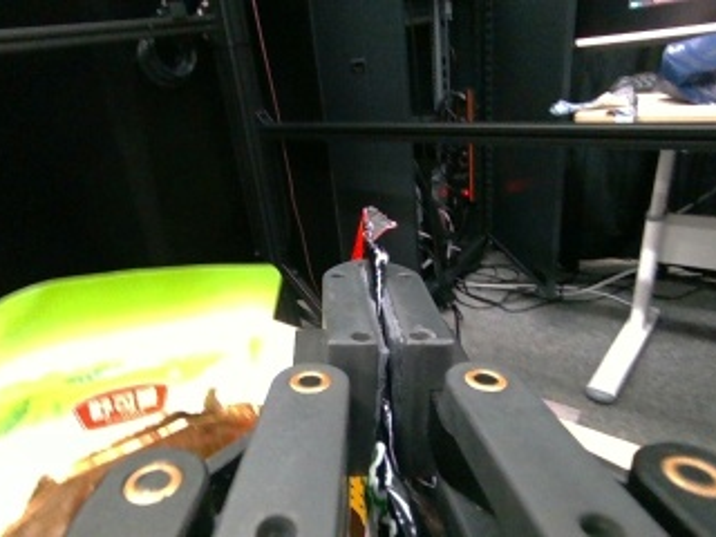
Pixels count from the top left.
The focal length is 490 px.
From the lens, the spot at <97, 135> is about 1148 mm away.
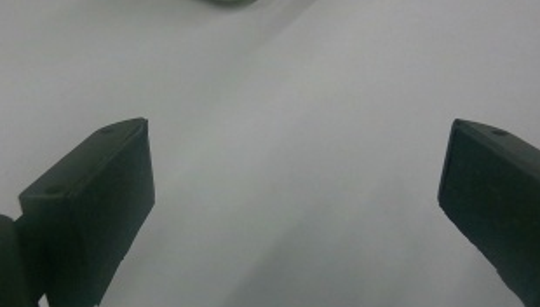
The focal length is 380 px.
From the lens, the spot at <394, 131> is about 157 mm away.
